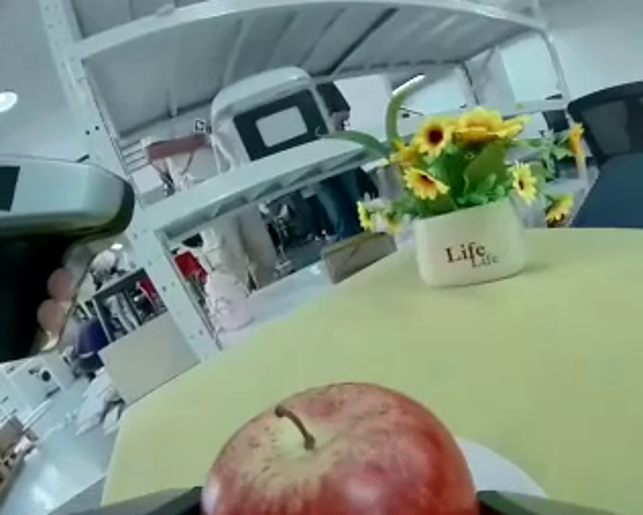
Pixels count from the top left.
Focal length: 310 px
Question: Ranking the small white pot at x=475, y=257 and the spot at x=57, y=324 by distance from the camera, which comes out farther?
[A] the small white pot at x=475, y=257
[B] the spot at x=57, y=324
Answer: A

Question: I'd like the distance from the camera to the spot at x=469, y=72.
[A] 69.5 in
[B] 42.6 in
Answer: A

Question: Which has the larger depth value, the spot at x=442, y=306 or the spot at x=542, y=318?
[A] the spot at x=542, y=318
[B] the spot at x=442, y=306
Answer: B

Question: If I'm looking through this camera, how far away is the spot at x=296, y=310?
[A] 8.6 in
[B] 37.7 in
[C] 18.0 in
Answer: C

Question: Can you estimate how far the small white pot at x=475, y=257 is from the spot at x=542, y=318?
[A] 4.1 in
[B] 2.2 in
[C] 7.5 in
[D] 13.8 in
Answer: A

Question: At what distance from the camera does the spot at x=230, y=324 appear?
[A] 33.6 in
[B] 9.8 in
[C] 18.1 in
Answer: A

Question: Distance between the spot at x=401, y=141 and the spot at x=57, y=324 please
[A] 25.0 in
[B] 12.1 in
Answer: B

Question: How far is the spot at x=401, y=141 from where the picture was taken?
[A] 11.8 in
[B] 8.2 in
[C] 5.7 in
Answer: A

